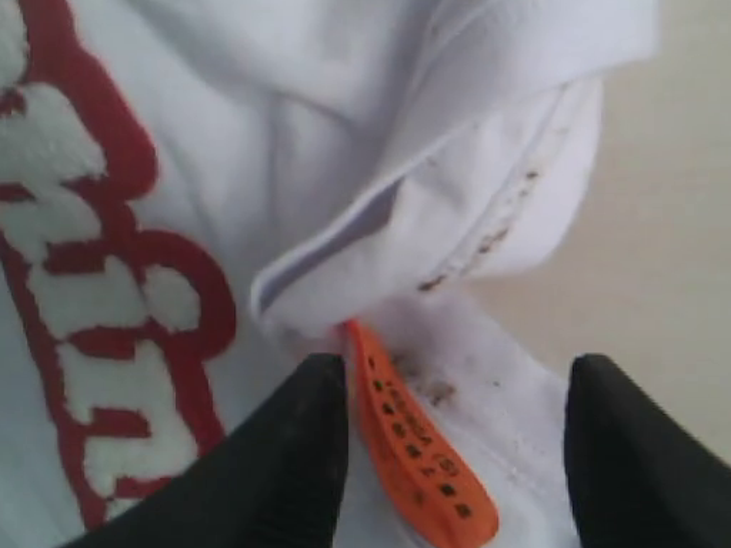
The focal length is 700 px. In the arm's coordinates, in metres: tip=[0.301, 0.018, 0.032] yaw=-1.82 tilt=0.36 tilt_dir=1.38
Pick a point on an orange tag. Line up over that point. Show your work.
Orange tag: pixel (430, 495)
Spot straight below the gripper: (518, 282)
Error right in the image ≈ 0.000 m
Error up in the image ≈ -0.015 m
Image right, in the arm's axes = (cos(yaw), sin(yaw)) = (cos(-1.82), sin(-1.82)) = (-0.247, -0.969)
Image up, in the arm's axes = (-sin(yaw), cos(yaw)) = (0.969, -0.247)
Move = error right · image right + error up · image up = 0.000 · (-0.247, -0.969) + (-0.015) · (0.969, -0.247) = (-0.015, 0.004) m
Goal = tip + move = (0.301, 0.018) + (-0.015, 0.004) = (0.286, 0.022) m
Length of the move = √((-0.015)² + 0.004²) = 0.016 m
Lined up before moving (within 0.02 m)? 0.016 < 0.02, so yes
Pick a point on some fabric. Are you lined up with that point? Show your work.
Fabric: pixel (290, 113)
Spot straight below the gripper: (518, 282)
Error right in the image ≈ -0.050 m
Error up in the image ≈ 0.037 m
Image right, in the arm's axes = (cos(yaw), sin(yaw)) = (cos(-1.82), sin(-1.82)) = (-0.247, -0.969)
Image up, in the arm's axes = (-sin(yaw), cos(yaw)) = (0.969, -0.247)
Move = error right · image right + error up · image up = -0.050 · (-0.247, -0.969) + 0.037 · (0.969, -0.247) = (0.048, 0.039) m
Goal = tip + move = (0.301, 0.018) + (0.048, 0.039) = (0.349, 0.057) m
Length of the move = √(0.048² + 0.039²) = 0.062 m
Lined up (within 0.02 m)? 0.062 ≥ 0.02, so no
